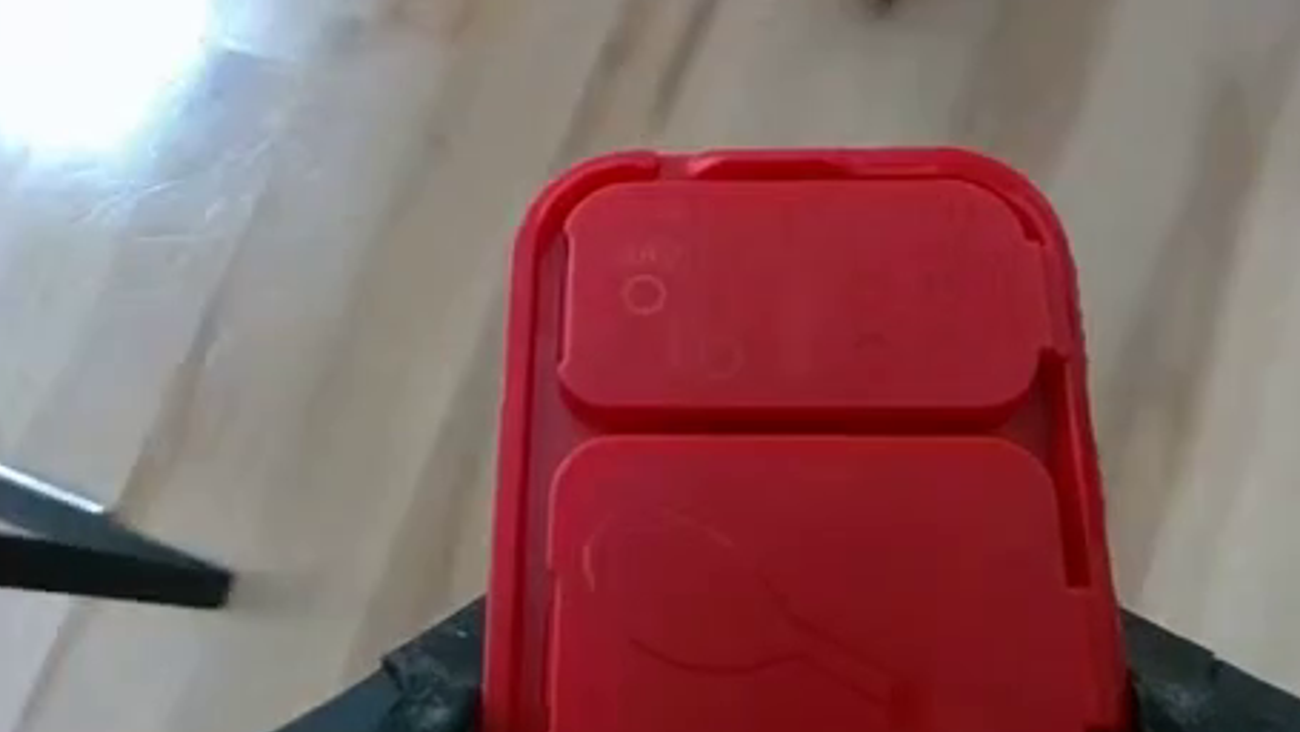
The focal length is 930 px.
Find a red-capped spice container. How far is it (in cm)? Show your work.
Location: (798, 518)
Edges: (492, 540), (1104, 540)
Span in pixels = 1104 - 492 = 612 px
Physical span ≈ 4.9 cm
Distance from the camera = focal length × physical span / span in pixels = 930 × 4.9 / 612 = 7.4 cm
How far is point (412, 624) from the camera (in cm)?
23.9
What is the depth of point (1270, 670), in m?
0.20
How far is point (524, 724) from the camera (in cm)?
7.0
